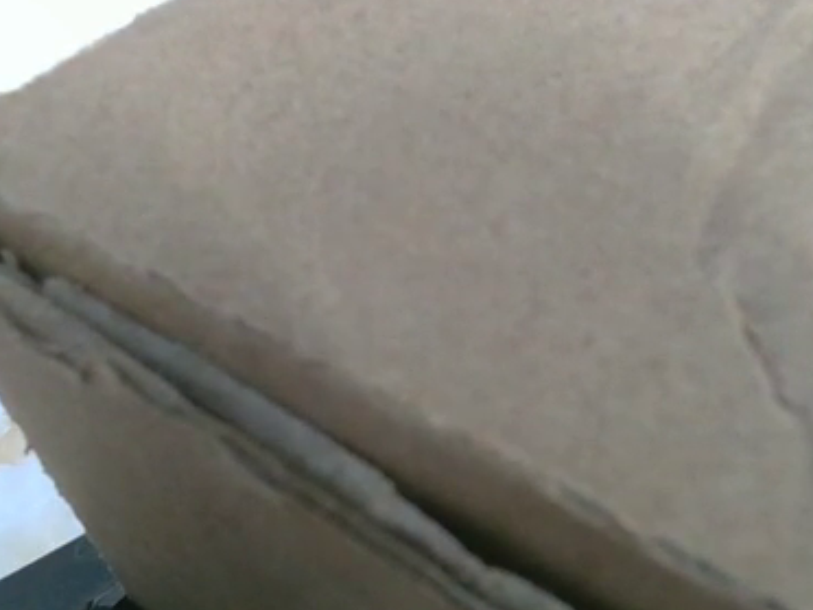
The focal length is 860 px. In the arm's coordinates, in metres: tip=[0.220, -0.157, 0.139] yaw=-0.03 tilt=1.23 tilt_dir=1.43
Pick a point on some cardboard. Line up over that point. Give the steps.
Cardboard: at (604, 180)
Spot straight below the gripper: (385, 465)
Gap right in the picture ≈ -0.013 m (measured in the arm's xy plane; from this camera angle, the point appears right of the landing spot)
Gap up in the picture ≈ 0.000 m
Picture right, in the arm's axes = (cos(yaw), sin(yaw)) = (cos(-0.03), sin(-0.03)) = (1.000, -0.030)
Picture up, in the arm's axes = (-sin(yaw), cos(yaw)) = (0.030, 1.000)
Move = gap right × picture right + gap up × picture up = -0.013 × (1.000, -0.030) + 0.000 × (0.030, 1.000) = (-0.013, 0.000) m
New position = tip + move = (0.220, -0.157) + (-0.013, 0.000) = (0.207, -0.157) m
Length of the move = √((-0.013)² + 0.000²) = 0.013 m
Lined up already (within 0.02 m)? 0.013 < 0.02, so yes
